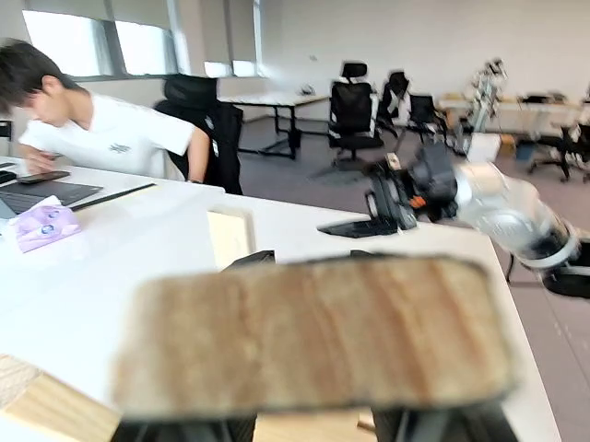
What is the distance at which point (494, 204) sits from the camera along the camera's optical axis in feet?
0.977

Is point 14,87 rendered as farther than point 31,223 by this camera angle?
Yes

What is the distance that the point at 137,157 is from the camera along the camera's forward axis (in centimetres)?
108.5

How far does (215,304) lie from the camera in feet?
0.237

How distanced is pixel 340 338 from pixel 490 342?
0.032 metres

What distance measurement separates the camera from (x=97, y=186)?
893 millimetres

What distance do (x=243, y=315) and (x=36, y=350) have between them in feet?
1.626

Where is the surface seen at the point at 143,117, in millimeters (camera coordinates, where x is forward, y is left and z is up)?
(1036, 594, 451)

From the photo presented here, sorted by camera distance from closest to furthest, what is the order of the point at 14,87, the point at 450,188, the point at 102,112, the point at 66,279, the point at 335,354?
the point at 335,354 → the point at 450,188 → the point at 66,279 → the point at 14,87 → the point at 102,112

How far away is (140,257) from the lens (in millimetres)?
577

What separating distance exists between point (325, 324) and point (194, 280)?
3.7 centimetres

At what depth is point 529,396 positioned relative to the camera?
13.30 inches

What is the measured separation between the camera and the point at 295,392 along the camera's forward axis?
0.205 feet

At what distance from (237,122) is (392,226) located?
4.189 ft

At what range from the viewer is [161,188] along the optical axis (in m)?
0.896

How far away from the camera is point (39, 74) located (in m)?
0.843

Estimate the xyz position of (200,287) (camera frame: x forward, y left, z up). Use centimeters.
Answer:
(7.4, 2.8, -1.3)

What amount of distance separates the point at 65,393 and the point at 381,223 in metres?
0.307

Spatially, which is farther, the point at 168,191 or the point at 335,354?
the point at 168,191

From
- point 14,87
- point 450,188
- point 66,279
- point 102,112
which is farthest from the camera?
point 102,112

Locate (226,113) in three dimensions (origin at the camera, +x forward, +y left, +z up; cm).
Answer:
(136.7, 38.0, 61.4)

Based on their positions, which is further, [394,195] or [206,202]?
[206,202]

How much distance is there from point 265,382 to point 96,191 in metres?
1.030
